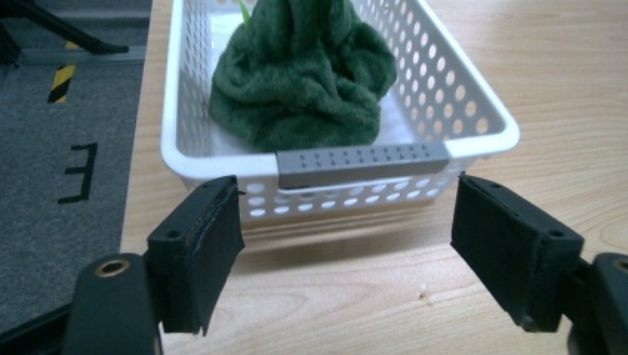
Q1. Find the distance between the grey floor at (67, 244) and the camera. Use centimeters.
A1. 77.3 centimeters or so.

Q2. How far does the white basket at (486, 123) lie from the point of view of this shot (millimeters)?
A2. About 179 millimeters from the camera.

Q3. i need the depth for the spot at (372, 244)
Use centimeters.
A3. 20.2 centimeters or so.

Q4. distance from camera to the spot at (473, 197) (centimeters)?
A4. Somewhere near 9.0 centimeters.

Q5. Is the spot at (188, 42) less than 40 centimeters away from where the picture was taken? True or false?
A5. true

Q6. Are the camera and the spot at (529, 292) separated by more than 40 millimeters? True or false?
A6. true

